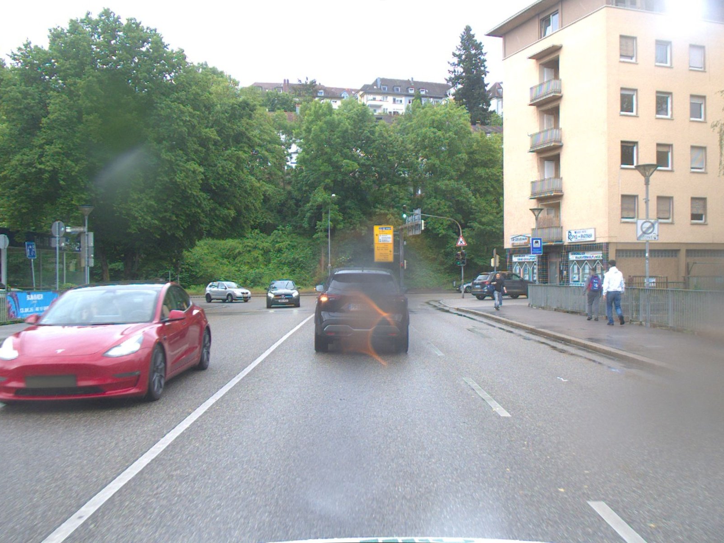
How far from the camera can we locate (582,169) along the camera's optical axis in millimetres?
42397

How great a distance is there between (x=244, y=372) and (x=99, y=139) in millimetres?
29169

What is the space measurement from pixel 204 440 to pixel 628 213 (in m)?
38.2

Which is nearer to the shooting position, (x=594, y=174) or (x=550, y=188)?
(x=594, y=174)

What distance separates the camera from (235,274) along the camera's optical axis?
251 ft

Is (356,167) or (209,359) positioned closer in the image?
(209,359)

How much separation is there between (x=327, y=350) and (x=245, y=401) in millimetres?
4935

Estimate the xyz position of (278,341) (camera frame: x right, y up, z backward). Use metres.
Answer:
(-1.82, -1.47, -16.04)

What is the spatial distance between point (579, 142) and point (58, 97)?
28470 millimetres

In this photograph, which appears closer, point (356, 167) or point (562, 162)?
point (562, 162)

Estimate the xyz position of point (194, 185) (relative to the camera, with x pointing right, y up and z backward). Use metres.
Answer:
(-8.84, 4.35, -38.81)

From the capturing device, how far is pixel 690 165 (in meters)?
42.2

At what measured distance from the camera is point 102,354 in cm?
865

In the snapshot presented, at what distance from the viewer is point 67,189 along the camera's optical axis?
37507 mm

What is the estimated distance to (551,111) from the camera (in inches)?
1844

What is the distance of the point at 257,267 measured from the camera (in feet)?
255

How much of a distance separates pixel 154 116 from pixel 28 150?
664 cm

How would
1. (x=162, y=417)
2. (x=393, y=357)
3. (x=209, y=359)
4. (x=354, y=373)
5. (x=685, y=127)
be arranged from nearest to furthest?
(x=162, y=417) → (x=354, y=373) → (x=209, y=359) → (x=393, y=357) → (x=685, y=127)

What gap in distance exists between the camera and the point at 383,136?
78.3 metres

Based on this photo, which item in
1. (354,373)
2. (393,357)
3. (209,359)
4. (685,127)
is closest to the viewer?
(354,373)

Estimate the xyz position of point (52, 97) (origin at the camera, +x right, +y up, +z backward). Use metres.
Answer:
(-15.37, 8.27, -36.67)

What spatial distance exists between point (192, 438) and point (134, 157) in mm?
34182

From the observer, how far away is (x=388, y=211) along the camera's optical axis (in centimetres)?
7815
